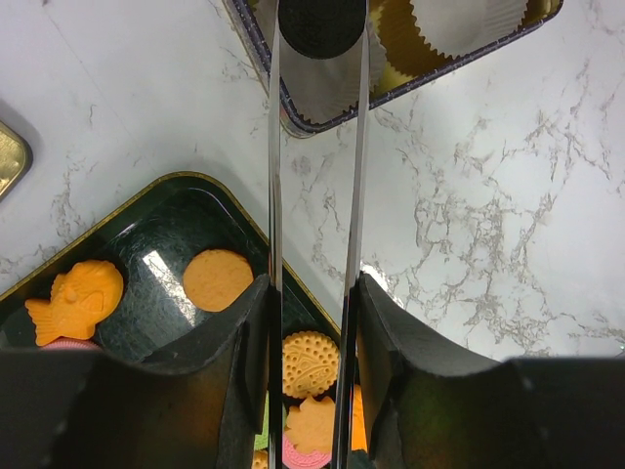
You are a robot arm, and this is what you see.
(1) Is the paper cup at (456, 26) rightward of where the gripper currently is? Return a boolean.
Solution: True
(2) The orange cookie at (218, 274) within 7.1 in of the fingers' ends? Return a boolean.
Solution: True
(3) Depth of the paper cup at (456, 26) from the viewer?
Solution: About 9.0 in from the camera.
